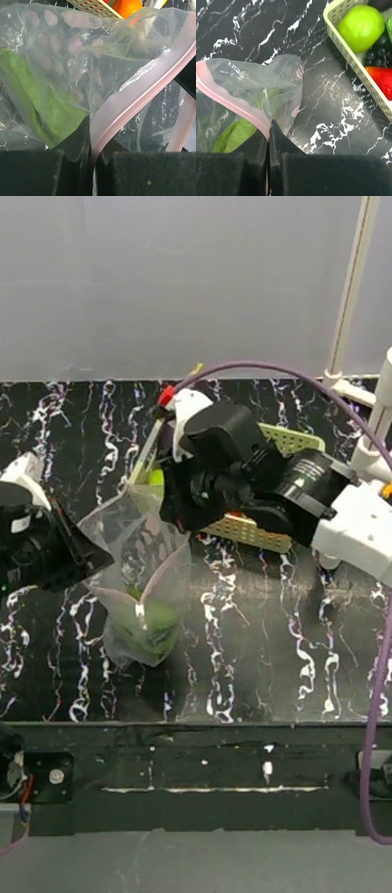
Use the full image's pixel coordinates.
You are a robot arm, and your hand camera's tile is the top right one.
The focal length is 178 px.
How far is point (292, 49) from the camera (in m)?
0.395
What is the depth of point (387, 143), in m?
0.343
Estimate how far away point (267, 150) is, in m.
0.087
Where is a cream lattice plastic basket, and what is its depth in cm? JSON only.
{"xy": [353, 59], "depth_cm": 28.8}
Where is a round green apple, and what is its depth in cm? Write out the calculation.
Position in the image: (361, 26)
Opposite edges: (347, 13), (375, 41)
Apparent size = sqrt((375 - 347)^2 + (41 - 13)^2) = 40 px
True size: about 6.6 cm
Depth = focal length * true size / apparent size = 178 * 6.6 / 40 = 29.4 cm
